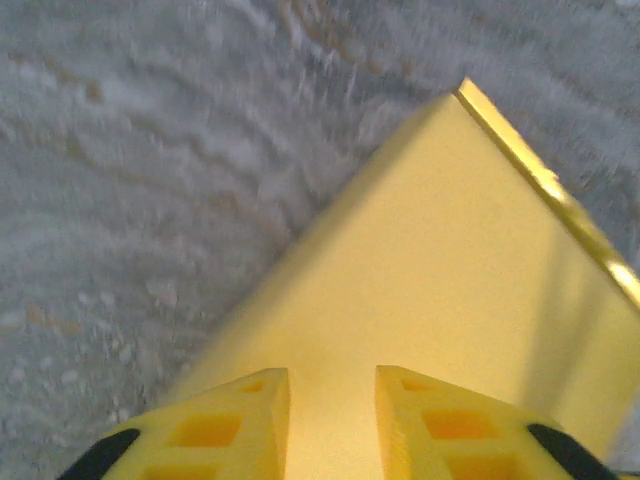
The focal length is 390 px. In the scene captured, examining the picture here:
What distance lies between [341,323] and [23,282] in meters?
0.095

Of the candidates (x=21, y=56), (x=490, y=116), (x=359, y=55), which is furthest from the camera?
(x=490, y=116)

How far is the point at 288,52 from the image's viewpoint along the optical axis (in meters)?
0.141

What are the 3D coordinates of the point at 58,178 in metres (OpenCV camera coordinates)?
(-0.078, -0.018, 0.114)

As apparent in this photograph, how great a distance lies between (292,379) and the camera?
0.123 m

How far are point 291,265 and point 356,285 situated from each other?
0.92 inches

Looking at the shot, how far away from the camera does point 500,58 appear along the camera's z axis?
0.582ft

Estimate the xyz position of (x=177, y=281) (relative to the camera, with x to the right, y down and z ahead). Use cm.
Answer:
(-4.7, 1.3, 12.5)

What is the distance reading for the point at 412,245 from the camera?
145 mm

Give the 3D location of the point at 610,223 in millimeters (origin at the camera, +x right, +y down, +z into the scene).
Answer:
(146, -9, 199)

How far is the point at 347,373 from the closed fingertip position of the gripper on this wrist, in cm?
3.8

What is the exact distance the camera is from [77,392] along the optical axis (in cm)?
11.3

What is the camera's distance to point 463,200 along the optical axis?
15.1 cm

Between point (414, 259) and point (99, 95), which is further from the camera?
point (414, 259)

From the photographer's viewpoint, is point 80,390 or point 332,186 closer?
point 80,390

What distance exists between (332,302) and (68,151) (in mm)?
93

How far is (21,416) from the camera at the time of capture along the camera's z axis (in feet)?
0.356

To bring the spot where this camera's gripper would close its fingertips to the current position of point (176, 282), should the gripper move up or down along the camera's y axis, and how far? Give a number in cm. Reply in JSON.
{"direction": "up", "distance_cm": 2.2}

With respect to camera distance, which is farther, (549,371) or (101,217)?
(549,371)

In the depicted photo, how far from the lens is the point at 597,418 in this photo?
18.0cm

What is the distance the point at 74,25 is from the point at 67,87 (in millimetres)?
19

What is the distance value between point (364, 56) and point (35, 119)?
0.113m

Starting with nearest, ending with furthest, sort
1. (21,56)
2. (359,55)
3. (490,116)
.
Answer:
(21,56)
(359,55)
(490,116)

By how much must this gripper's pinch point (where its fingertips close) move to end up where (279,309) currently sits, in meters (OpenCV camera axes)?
(-0.016, -0.013, 0.031)

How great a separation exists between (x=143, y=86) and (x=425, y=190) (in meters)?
0.102

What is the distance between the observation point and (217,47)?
132 millimetres

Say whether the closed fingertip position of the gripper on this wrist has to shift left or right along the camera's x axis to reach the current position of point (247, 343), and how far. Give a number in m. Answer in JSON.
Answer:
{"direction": "left", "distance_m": 0.025}
